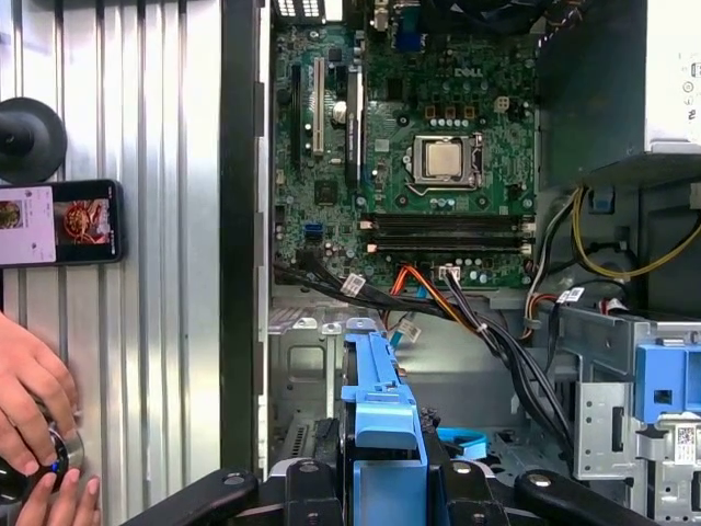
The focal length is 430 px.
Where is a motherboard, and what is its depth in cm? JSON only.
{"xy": [405, 132], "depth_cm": 40.2}
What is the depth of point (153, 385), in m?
0.421
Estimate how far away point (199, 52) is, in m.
0.416
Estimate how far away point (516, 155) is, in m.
0.405
